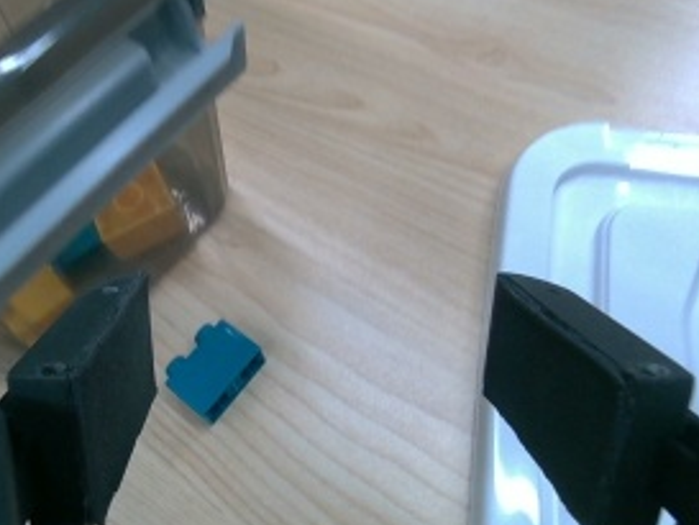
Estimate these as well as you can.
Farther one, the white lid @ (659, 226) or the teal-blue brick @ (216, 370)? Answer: white lid
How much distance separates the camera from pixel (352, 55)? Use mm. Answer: 287
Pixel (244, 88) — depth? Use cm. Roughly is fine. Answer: 28
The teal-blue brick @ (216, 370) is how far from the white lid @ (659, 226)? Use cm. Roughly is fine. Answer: 17
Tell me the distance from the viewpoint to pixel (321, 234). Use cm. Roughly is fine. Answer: 24
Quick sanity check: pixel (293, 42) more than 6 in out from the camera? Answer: yes
